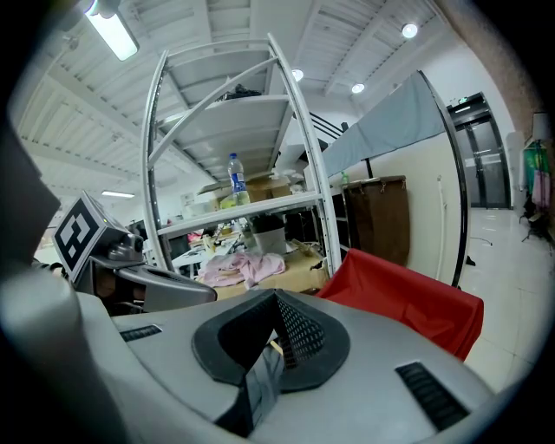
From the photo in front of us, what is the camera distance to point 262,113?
50.7 centimetres

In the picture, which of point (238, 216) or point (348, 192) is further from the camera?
point (348, 192)

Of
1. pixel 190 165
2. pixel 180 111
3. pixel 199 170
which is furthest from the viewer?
pixel 199 170

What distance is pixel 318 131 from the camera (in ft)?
12.907

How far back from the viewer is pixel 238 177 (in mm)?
511

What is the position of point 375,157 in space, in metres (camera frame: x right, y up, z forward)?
(1.150, 0.714, 1.202)

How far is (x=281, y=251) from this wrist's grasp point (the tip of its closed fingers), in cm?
81.9

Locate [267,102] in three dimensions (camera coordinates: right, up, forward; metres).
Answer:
(-0.033, 0.493, 0.444)

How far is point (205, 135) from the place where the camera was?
1.831 feet

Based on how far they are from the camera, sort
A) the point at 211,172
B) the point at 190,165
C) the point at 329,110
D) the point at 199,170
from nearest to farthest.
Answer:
1. the point at 190,165
2. the point at 199,170
3. the point at 211,172
4. the point at 329,110

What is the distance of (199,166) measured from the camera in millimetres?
833

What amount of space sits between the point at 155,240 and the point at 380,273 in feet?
2.255

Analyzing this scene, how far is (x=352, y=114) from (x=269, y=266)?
20.373 feet

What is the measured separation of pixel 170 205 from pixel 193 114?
4.533 metres

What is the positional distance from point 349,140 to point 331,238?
1800mm

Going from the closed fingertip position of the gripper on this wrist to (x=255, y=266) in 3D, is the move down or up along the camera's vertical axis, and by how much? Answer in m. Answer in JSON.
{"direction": "down", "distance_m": 0.134}

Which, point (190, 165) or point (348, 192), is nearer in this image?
point (190, 165)

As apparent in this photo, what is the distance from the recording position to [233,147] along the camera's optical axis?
774mm

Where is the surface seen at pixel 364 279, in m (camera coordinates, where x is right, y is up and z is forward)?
(0.292, -0.197, 0.359)

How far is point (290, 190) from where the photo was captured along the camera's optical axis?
2.402 ft

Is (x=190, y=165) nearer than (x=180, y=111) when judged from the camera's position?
No

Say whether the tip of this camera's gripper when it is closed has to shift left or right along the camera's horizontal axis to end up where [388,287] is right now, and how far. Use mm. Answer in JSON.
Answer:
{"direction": "right", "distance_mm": 317}

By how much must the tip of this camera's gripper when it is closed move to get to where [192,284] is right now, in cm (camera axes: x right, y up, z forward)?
(-9.0, -2.4, 2.4)

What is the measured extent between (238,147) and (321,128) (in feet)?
14.886

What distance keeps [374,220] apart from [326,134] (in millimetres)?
4504

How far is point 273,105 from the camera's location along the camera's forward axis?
46.7 centimetres

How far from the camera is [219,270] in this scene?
496 mm
